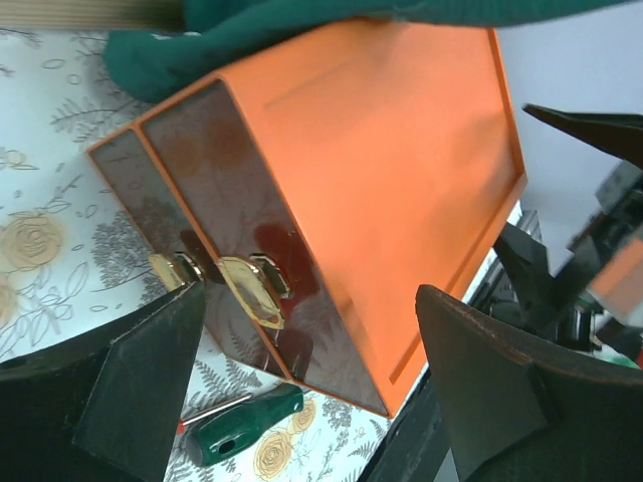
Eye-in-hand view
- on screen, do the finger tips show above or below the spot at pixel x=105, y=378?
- Above.
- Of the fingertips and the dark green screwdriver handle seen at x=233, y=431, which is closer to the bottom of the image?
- The dark green screwdriver handle seen at x=233, y=431.
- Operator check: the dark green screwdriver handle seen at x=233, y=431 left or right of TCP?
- Left.
